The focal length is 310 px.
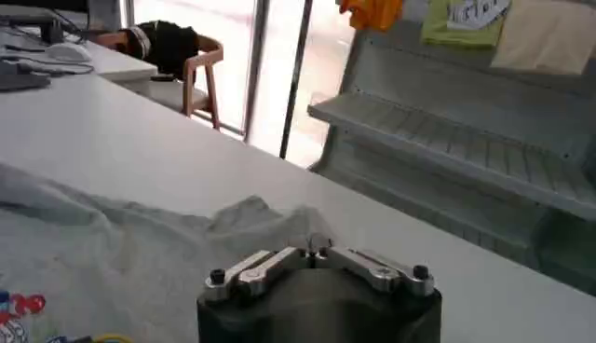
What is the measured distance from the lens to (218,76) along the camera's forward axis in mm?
2095

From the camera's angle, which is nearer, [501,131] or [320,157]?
[501,131]

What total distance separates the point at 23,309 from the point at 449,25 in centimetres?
96.9

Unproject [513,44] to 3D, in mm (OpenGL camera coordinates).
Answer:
(522, 328, -753)

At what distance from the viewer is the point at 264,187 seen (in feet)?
1.53

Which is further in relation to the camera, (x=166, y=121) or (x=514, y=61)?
(x=514, y=61)

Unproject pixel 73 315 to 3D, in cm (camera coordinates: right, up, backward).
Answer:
(-18.5, -11.2, -24.7)

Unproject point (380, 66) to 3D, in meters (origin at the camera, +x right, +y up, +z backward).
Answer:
(0.329, 0.462, -1.287)

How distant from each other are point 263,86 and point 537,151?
1.43 meters

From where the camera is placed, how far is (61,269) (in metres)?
0.28

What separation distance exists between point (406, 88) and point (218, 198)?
42.49 inches

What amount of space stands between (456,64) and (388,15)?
17.36 inches

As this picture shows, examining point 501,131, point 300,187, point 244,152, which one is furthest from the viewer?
point 501,131

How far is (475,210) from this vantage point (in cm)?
127.0

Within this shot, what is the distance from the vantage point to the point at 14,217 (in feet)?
1.06

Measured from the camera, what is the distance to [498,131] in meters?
1.16

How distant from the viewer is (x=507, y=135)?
1151 millimetres

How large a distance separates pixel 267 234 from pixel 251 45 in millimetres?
1726

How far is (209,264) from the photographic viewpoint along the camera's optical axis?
0.32 meters

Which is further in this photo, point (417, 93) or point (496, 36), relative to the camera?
point (417, 93)

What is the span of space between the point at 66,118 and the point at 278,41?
140.4cm

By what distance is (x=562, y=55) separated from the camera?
72.3 centimetres

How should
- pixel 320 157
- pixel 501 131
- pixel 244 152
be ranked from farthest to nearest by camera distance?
1. pixel 320 157
2. pixel 501 131
3. pixel 244 152
